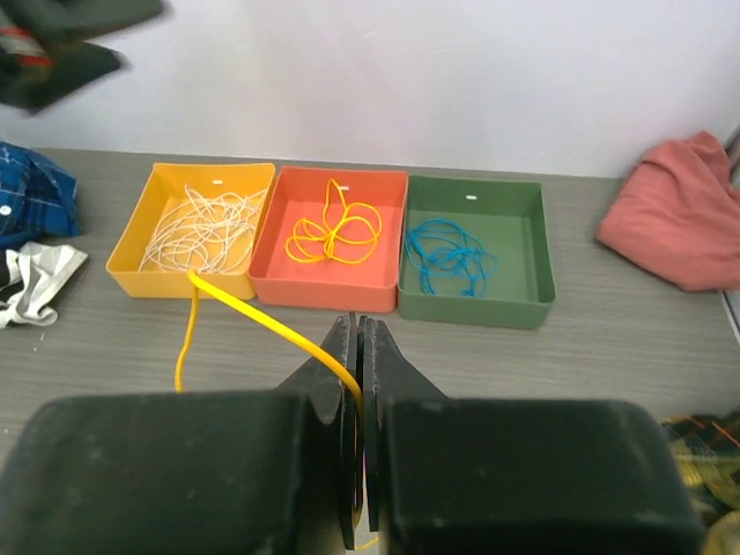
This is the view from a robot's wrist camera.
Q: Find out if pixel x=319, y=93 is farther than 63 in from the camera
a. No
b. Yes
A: a.
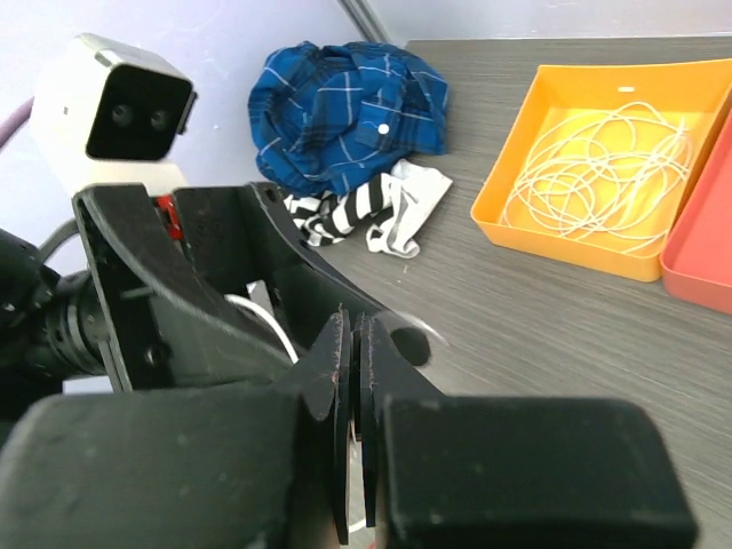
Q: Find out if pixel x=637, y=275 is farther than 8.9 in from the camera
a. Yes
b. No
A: a.
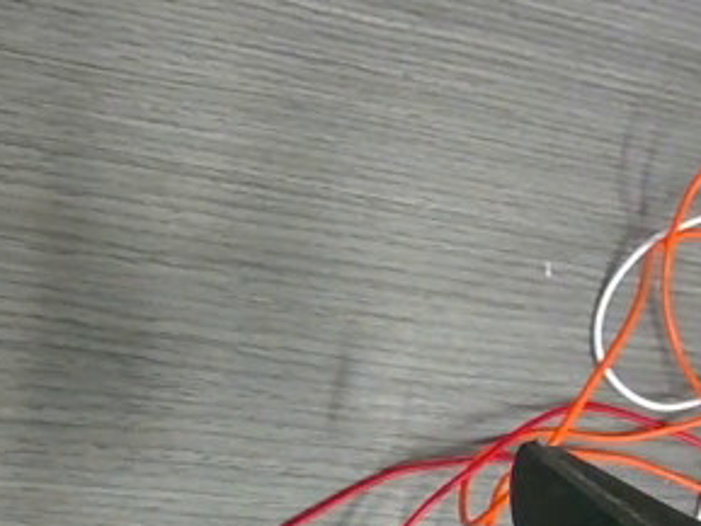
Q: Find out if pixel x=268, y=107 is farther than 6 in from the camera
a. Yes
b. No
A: a.
